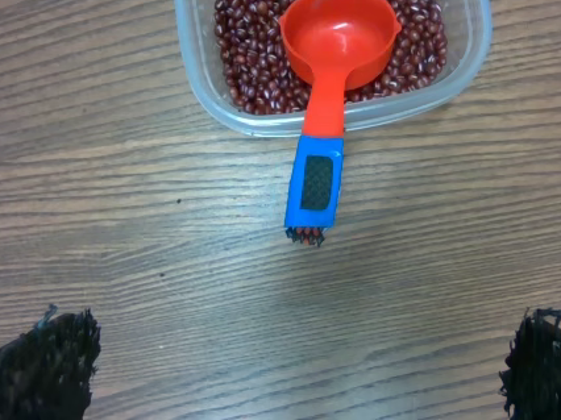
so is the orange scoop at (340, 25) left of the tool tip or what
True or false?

False.

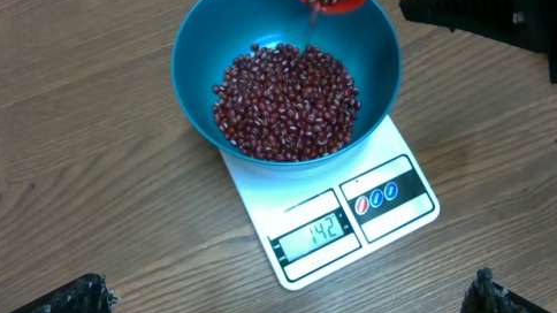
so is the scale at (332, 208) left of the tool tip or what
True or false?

False.

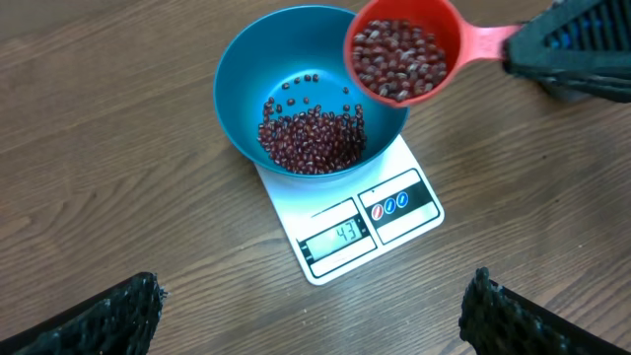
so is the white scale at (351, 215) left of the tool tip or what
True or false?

False.

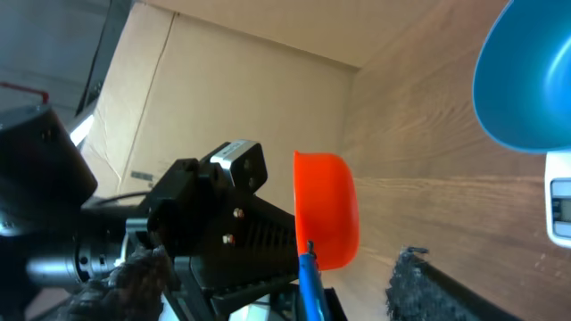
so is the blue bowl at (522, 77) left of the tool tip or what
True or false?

False.

